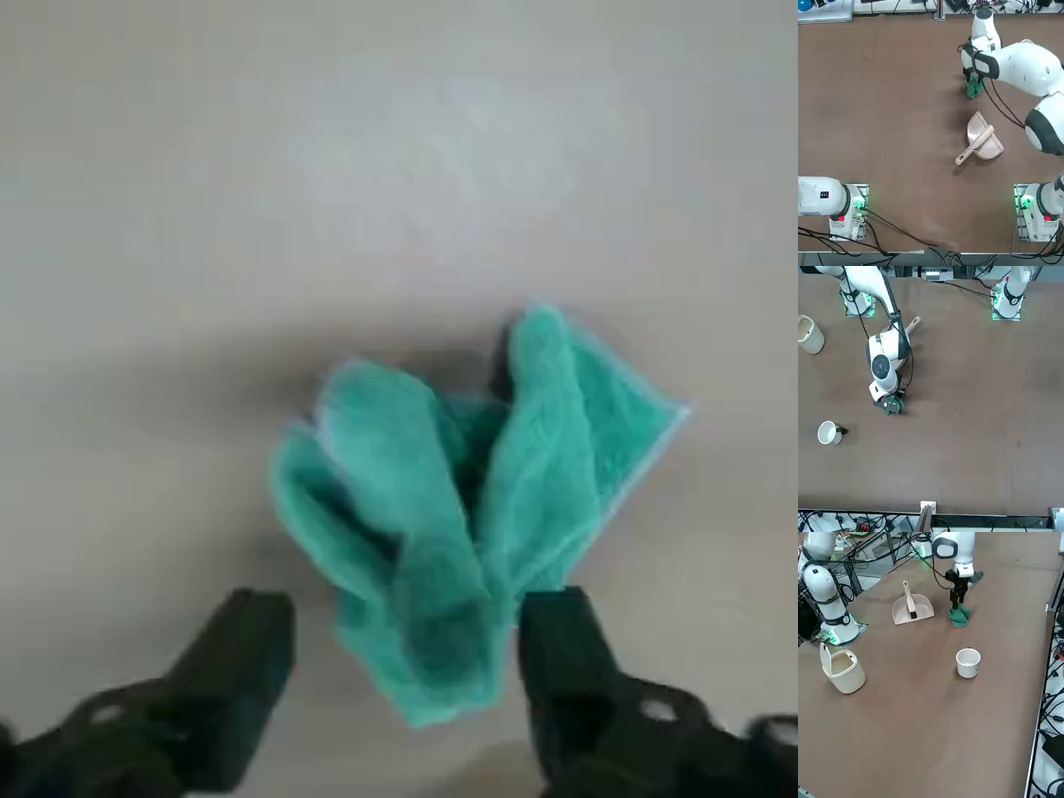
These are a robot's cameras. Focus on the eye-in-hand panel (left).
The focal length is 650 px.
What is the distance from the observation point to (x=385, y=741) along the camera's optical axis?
25.9 cm

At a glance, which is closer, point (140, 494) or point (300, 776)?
point (140, 494)

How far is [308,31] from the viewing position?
0.682ft

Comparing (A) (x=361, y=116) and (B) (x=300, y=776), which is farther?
(B) (x=300, y=776)

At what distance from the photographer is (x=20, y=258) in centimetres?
22.3

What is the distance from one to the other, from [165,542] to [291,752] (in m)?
0.100

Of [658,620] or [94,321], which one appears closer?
[94,321]

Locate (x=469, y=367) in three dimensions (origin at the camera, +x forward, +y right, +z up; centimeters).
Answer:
(22.8, 2.5, 1.1)

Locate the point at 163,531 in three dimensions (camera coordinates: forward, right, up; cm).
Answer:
(24.2, -8.6, -4.8)

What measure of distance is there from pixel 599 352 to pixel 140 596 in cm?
19.1

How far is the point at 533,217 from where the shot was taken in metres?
0.218

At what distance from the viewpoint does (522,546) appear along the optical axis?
0.671 ft

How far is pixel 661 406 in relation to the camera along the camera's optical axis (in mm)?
224

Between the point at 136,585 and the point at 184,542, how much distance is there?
0.025 m

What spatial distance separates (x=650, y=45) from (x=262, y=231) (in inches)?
5.64

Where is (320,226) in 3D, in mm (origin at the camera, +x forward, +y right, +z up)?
(220, -26, 58)

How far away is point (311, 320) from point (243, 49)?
0.289 ft

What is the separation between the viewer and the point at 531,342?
0.212 metres

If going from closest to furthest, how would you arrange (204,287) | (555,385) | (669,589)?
(555,385), (204,287), (669,589)

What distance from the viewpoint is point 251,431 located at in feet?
0.767

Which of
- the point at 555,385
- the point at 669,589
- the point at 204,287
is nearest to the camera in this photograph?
the point at 555,385

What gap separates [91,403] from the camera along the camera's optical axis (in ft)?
0.763

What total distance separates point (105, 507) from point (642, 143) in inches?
8.99
